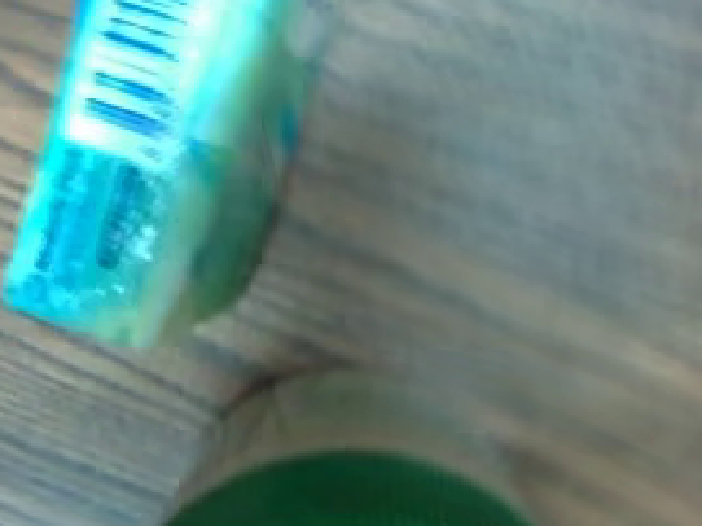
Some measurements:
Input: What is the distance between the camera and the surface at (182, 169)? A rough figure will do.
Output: Depth: 0.12 meters.
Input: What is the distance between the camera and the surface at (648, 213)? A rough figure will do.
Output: Depth: 0.17 meters.
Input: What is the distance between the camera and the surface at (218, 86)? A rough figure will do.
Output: Depth: 0.12 meters.
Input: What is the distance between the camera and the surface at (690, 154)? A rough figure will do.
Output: Depth: 0.17 meters.
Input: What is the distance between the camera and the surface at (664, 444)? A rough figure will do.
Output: Depth: 0.17 meters.
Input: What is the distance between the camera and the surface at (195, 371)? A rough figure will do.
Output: Depth: 0.17 meters.
